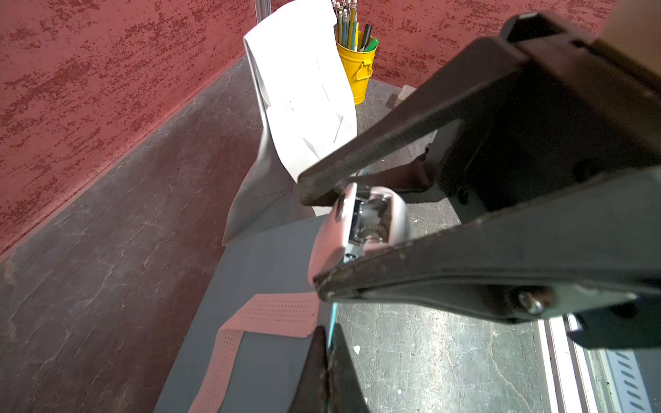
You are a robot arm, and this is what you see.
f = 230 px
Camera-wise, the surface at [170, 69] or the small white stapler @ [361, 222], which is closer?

The small white stapler @ [361, 222]

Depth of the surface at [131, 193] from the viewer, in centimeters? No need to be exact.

38 centimeters

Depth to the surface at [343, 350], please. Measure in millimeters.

79 millimeters

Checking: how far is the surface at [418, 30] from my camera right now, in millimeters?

594 millimeters

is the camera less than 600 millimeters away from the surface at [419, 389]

Yes

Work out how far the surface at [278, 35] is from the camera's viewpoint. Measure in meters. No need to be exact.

0.19 meters

